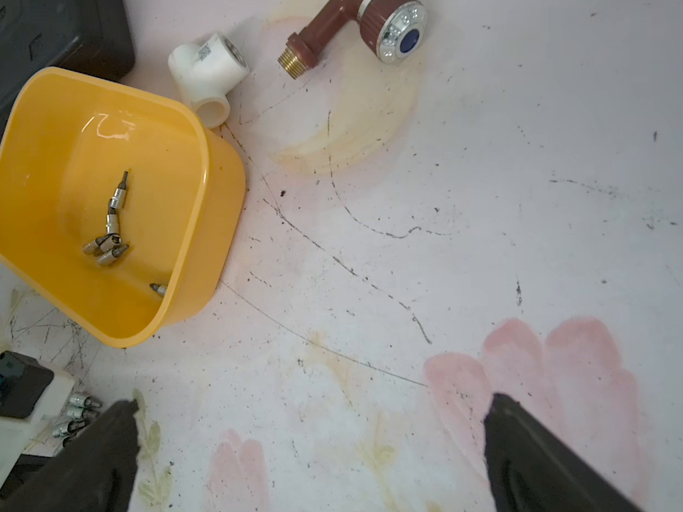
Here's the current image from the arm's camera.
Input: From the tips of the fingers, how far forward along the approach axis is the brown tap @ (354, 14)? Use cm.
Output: approx. 22.0 cm
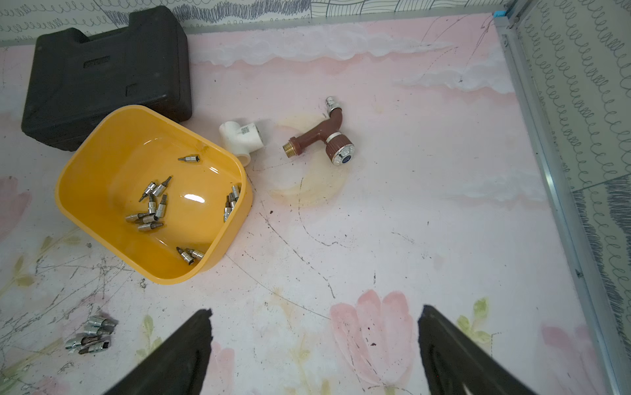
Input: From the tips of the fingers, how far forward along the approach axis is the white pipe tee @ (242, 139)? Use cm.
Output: approx. 25.9 cm
